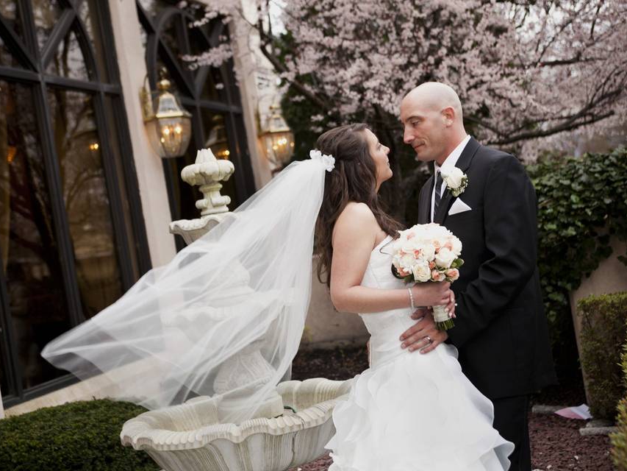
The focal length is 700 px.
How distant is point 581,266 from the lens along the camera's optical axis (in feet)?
18.2

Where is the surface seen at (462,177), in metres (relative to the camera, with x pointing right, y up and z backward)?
(0.64, 0.25, -3.01)

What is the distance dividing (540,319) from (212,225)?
190 cm

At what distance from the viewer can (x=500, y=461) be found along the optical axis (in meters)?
2.90

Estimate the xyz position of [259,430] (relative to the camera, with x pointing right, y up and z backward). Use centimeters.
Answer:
(-24, -87, -312)

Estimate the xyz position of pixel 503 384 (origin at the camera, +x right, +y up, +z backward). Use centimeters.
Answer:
(81, -63, -298)

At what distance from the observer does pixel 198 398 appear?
12.4 ft

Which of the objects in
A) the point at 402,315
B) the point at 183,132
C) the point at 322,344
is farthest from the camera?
the point at 322,344

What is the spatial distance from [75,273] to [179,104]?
2371 millimetres

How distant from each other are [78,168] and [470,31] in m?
4.52

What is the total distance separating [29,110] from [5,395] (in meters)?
2.47

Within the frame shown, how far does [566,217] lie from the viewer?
18.2ft

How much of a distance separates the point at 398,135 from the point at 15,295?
4847mm

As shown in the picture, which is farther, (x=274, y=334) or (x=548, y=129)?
(x=548, y=129)

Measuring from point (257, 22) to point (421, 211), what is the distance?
19.4 feet

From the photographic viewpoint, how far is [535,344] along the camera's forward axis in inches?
119

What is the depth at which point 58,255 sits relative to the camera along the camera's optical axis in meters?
6.22

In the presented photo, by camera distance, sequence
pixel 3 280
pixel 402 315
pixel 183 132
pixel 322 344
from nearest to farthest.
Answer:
pixel 402 315 → pixel 3 280 → pixel 183 132 → pixel 322 344

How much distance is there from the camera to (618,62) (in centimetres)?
766

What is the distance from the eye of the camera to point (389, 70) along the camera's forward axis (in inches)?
305

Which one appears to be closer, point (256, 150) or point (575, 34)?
point (575, 34)

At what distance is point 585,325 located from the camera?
5.11m

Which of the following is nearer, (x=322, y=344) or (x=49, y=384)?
(x=49, y=384)
